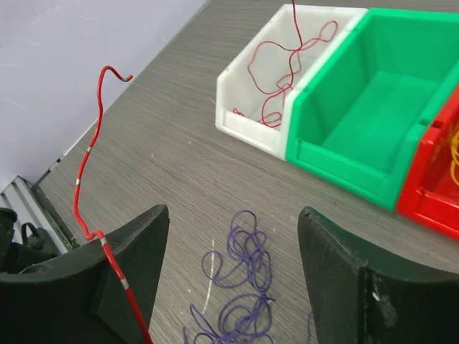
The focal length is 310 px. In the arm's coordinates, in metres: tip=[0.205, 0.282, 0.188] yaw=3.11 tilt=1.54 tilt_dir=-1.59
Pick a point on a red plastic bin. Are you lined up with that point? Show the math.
Red plastic bin: at (432, 198)
Where the gripper would land if lowered vertically: (317, 304)
Gap right in the picture ≈ 0.108 m
Gap up in the picture ≈ 0.050 m
Picture right, in the arm's axes = (cos(yaw), sin(yaw)) = (cos(3.11), sin(3.11)) = (-1.000, 0.032)
Picture up, in the arm's axes = (-sin(yaw), cos(yaw)) = (-0.032, -1.000)
Move = gap right · picture right + gap up · picture up = 0.108 · (-1.000, 0.032) + 0.050 · (-0.032, -1.000) = (-0.110, -0.047) m
Target = tip + move = (0.205, 0.282) + (-0.110, -0.047) = (0.095, 0.235) m
Length of the move = √((-0.110)² + (-0.047)²) = 0.120 m
Lined up (within 0.02 m)? 0.120 ≥ 0.02, so no
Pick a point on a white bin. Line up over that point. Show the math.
White bin: at (239, 97)
Where the gripper would land if lowered vertically: (317, 304)
Gap right in the picture ≈ -0.048 m
Gap up in the picture ≈ 0.251 m
Picture right, in the arm's axes = (cos(yaw), sin(yaw)) = (cos(3.11), sin(3.11)) = (-1.000, 0.032)
Picture up, in the arm's axes = (-sin(yaw), cos(yaw)) = (-0.032, -1.000)
Move = gap right · picture right + gap up · picture up = -0.048 · (-1.000, 0.032) + 0.251 · (-0.032, -1.000) = (0.040, -0.253) m
Target = tip + move = (0.205, 0.282) + (0.040, -0.253) = (0.245, 0.029) m
Length of the move = √(0.040² + (-0.253)²) = 0.256 m
Lined up to begin with (within 0.02 m)? 0.256 ≥ 0.02, so no
